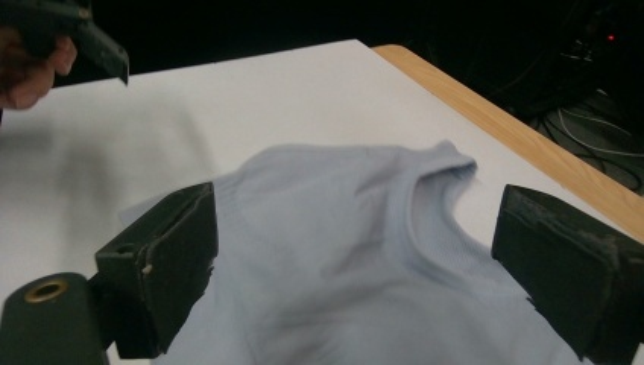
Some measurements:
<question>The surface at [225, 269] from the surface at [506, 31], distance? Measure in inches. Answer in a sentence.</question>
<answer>As the crow flies, the surface at [225, 269] to the surface at [506, 31] is 59in.</answer>
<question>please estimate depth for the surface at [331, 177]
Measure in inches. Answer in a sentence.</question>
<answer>In this image, the depth of the surface at [331, 177] is roughly 12in.</answer>
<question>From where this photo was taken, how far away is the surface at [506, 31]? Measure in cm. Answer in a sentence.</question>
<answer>In camera coordinates, the surface at [506, 31] has a depth of 130cm.</answer>
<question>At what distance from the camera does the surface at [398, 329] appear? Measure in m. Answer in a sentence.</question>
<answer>Measured from the camera, the surface at [398, 329] is 0.21m away.</answer>
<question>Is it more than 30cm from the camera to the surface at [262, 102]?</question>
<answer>yes</answer>
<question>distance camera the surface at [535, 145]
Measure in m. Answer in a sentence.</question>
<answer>Looking through the camera, the surface at [535, 145] is about 0.43m away.</answer>
